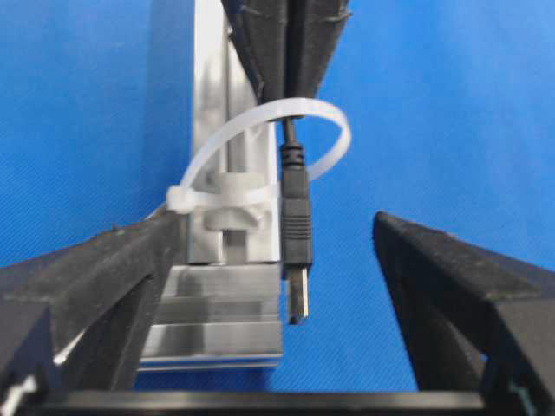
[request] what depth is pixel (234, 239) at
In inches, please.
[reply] The estimated depth of pixel (234, 239) from the camera is 7.0 in.
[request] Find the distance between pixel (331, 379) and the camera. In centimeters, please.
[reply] Measured from the camera, pixel (331, 379) is 18.9 cm away.
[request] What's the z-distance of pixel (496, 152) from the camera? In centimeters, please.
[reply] Pixel (496, 152) has a depth from the camera of 23.3 cm.
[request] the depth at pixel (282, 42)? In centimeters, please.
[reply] From the viewpoint of this photo, pixel (282, 42) is 12.7 cm away.
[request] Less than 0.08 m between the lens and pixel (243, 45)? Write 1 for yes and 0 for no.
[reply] 0
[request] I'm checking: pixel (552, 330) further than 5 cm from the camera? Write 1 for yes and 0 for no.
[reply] 1
